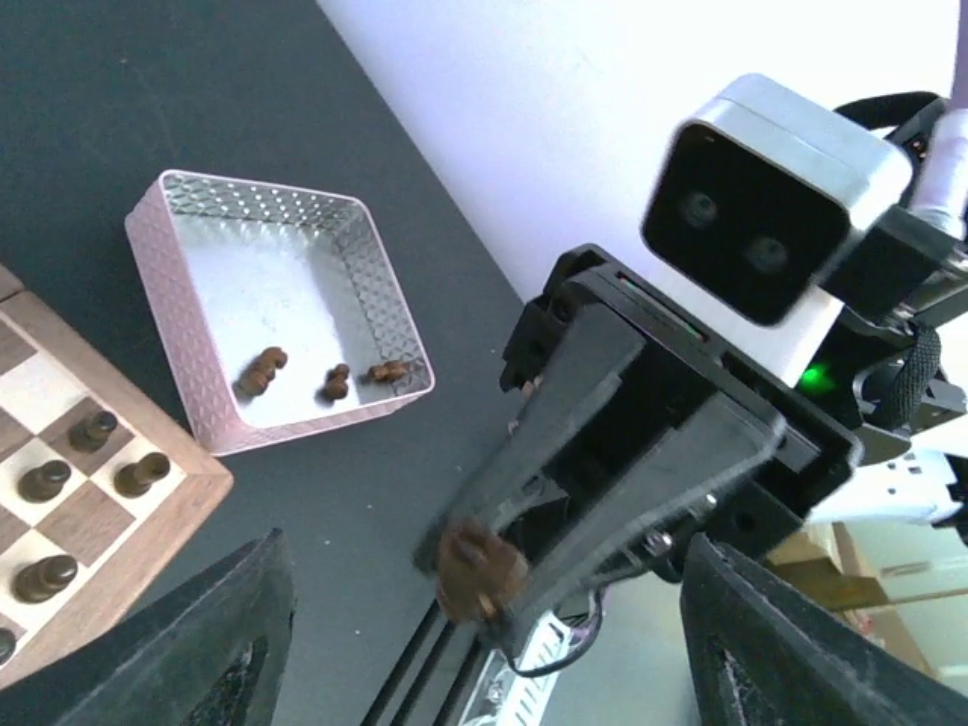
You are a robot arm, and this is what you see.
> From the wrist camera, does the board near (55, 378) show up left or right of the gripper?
left
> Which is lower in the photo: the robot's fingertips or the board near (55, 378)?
the robot's fingertips
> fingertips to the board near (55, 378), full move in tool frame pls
left by 21.4 cm, then down by 5.8 cm, then forward by 18.1 cm
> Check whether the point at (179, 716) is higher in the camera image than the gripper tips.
no
